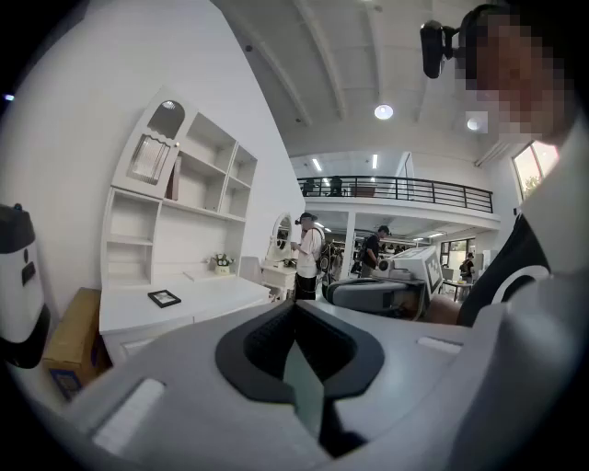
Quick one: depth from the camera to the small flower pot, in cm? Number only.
108.4

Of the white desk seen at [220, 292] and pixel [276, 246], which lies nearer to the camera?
white desk seen at [220, 292]

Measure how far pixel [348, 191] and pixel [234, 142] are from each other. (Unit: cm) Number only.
454.7

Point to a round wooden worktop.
not in frame

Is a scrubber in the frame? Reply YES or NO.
NO

